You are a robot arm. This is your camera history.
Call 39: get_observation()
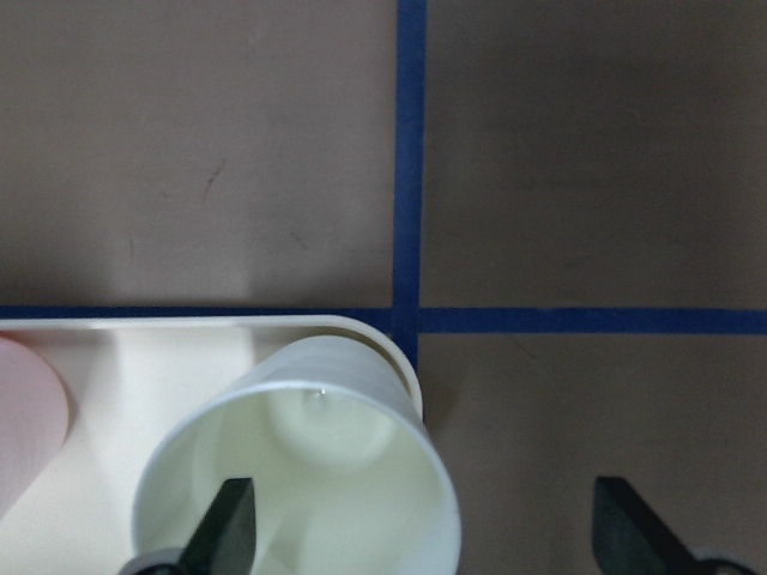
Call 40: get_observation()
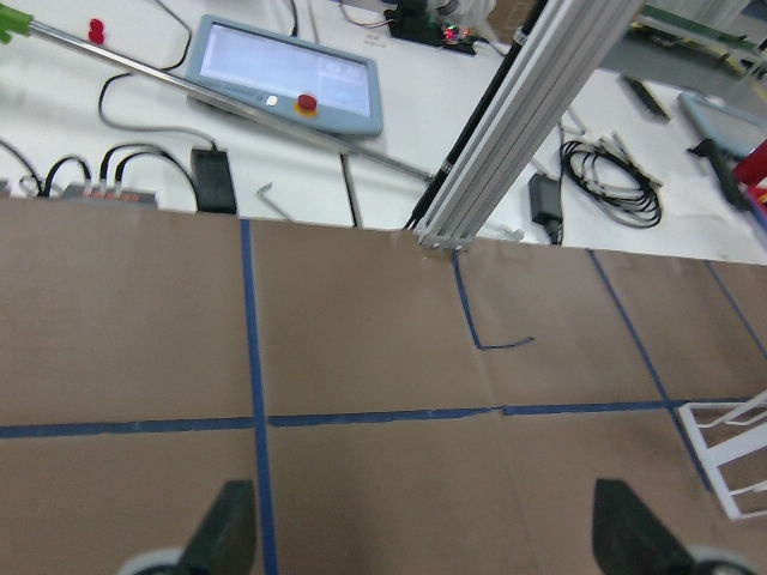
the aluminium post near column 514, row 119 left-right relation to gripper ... right
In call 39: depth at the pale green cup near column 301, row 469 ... 8.4 inches
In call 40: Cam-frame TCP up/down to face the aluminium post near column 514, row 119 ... up
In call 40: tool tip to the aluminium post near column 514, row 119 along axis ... 15.1 inches
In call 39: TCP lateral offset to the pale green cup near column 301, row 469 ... 1.8 inches to the left
